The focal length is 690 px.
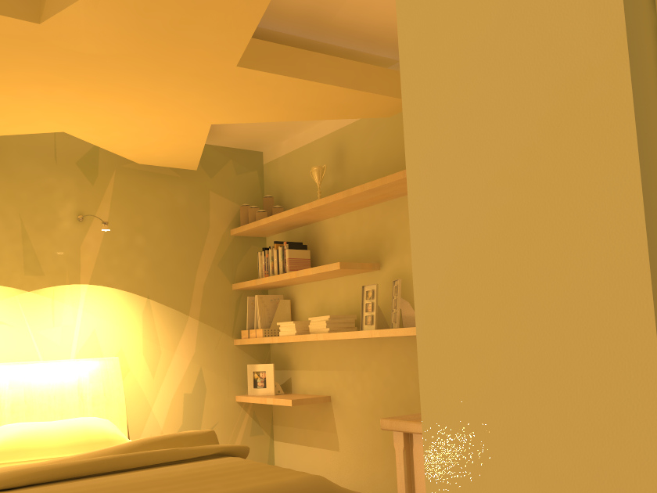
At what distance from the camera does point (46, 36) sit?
107 inches

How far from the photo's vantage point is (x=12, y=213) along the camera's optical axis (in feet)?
13.9

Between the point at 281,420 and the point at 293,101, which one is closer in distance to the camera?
the point at 293,101

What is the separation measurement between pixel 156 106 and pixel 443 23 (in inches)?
112

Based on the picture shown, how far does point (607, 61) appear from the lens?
2.37 feet

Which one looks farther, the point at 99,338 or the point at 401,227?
the point at 99,338

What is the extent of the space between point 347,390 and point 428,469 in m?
3.50

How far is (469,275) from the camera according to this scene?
2.84ft

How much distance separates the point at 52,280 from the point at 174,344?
2.96ft

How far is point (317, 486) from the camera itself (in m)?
2.51

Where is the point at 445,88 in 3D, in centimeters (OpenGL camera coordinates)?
(15, 21, -92)

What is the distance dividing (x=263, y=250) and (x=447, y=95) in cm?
401

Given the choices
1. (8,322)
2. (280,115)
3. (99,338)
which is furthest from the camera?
(99,338)

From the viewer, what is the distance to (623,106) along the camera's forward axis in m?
0.71

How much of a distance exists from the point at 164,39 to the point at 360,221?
73.5 inches

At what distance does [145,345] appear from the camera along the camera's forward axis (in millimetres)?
4608

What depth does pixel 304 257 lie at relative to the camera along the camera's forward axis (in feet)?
15.1

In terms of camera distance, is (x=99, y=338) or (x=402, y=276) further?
(x=99, y=338)

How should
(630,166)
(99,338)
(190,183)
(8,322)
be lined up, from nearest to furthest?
(630,166) < (8,322) < (99,338) < (190,183)

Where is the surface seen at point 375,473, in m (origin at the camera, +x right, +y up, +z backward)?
(0.28, -1.35, -4.10)

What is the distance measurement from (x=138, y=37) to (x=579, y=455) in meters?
2.51

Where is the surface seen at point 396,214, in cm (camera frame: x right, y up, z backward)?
(39, 19, -405)

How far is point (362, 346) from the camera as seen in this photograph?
425 cm
